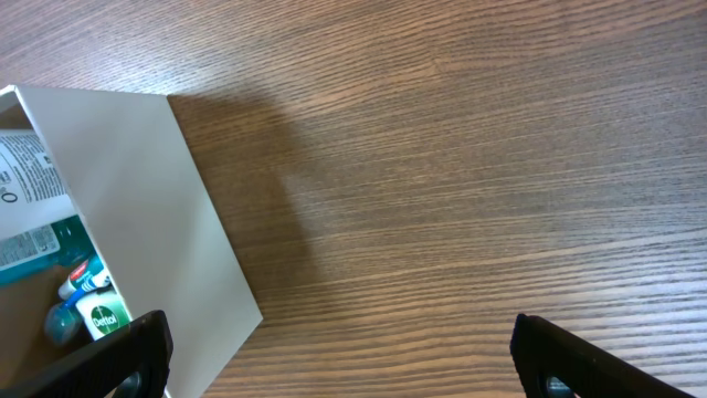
Say how far the tool tip is from the mouthwash bottle.
approx. 262 millimeters
